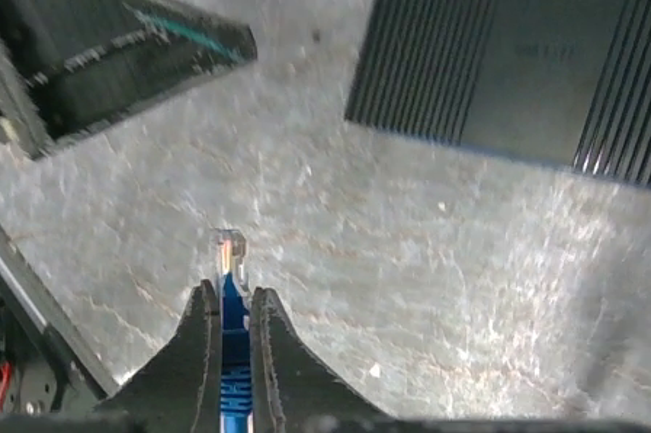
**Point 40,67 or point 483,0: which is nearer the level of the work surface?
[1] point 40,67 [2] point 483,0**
2

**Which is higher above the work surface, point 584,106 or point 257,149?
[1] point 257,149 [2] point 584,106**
2

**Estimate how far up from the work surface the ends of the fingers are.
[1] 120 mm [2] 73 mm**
1

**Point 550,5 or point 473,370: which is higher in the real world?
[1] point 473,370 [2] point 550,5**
2

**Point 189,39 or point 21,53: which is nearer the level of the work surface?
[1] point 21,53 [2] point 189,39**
2

